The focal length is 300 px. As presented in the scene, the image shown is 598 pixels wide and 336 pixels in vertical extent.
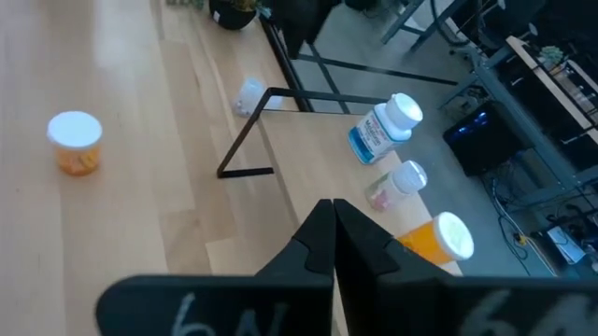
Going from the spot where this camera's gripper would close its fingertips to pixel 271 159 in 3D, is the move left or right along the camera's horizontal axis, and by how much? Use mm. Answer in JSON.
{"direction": "left", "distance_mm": 40}

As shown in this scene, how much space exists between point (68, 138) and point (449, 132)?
9.997ft

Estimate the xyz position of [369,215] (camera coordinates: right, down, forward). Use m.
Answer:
(0.078, 0.055, 0.336)

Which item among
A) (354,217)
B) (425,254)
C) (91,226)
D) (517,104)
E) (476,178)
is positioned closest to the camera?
(354,217)

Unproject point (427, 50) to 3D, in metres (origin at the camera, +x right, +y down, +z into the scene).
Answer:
(1.684, -1.510, 3.942)

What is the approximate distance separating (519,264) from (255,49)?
8.849ft

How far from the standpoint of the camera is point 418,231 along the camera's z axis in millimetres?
303

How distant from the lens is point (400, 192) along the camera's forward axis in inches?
12.28

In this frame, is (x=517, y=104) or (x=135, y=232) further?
(x=517, y=104)

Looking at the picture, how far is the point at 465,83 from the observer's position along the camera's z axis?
2905mm

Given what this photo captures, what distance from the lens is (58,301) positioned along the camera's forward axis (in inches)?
11.13

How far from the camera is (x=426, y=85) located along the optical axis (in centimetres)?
329.8

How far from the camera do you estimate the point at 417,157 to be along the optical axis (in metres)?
2.433

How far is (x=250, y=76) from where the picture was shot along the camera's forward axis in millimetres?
592

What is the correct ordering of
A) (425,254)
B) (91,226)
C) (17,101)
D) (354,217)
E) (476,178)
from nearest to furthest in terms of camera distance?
1. (354,217)
2. (425,254)
3. (91,226)
4. (17,101)
5. (476,178)

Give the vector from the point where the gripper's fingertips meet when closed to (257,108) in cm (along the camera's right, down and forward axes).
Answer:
(-5.6, -8.2, 22.4)

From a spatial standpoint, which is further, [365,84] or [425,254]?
[365,84]

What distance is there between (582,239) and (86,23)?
3902 mm

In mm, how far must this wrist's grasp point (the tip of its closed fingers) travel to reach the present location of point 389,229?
253

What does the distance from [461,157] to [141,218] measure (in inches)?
115.13

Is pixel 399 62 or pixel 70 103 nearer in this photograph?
pixel 70 103

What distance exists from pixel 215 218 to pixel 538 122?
2963 millimetres

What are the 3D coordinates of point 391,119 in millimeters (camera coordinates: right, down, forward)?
(103, -52, 337)

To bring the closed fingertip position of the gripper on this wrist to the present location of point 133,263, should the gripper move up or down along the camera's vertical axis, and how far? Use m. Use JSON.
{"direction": "down", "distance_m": 0.088}

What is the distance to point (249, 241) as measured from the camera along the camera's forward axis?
410 mm

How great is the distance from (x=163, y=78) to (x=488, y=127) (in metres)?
2.793

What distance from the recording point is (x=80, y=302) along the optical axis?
0.952ft
